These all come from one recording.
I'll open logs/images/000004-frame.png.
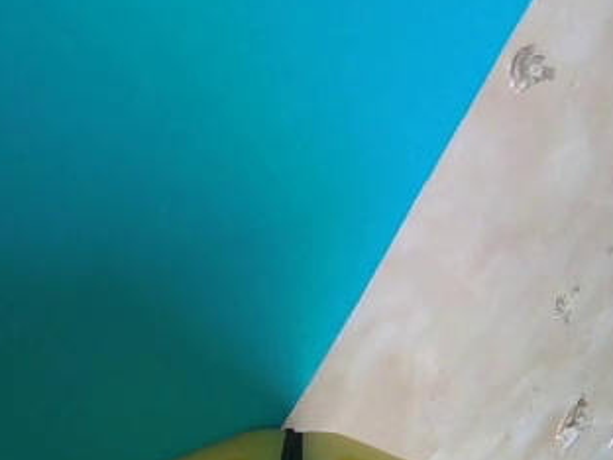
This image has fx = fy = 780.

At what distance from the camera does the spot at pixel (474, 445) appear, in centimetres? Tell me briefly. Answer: Around 14 centimeters.
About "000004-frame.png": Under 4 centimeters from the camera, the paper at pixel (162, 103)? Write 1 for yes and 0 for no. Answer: 0
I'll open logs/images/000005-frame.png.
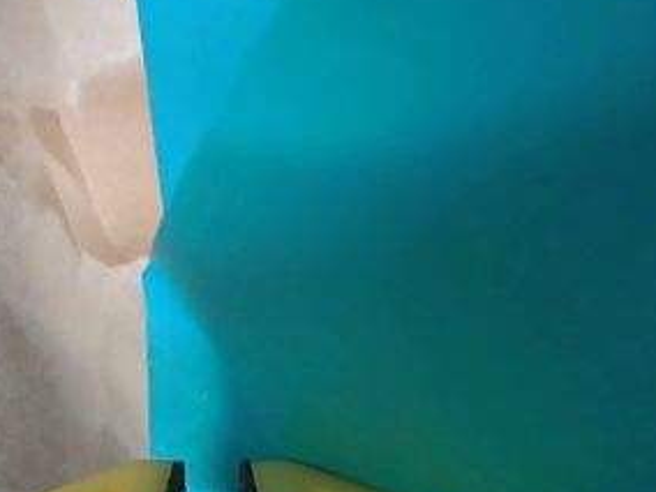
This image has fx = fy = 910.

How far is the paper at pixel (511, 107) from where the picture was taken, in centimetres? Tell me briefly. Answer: Close to 6 centimeters.
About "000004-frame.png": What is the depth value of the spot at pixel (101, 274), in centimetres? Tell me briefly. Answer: I'd say 7 centimeters.
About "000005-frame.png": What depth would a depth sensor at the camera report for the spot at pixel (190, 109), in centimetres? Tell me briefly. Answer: Somewhere near 9 centimeters.
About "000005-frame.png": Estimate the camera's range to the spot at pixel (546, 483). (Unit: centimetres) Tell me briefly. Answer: It's about 7 centimeters away.
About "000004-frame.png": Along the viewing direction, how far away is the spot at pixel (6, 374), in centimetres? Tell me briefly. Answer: Somewhere near 6 centimeters.
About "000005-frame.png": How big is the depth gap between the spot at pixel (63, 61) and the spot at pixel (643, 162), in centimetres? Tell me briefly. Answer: Around 5 centimeters deeper.
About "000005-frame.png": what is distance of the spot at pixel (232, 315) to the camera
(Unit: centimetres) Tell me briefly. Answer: About 9 centimeters.
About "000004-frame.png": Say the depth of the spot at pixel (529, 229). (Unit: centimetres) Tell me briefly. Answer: Roughly 12 centimeters from the viewpoint.
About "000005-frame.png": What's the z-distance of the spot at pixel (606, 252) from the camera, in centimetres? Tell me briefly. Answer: I'd estimate 6 centimeters.
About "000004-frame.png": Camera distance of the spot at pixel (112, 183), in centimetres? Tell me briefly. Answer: 6 centimeters from the camera.
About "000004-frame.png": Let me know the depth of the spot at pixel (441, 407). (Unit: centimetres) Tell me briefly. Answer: It's about 12 centimeters away.
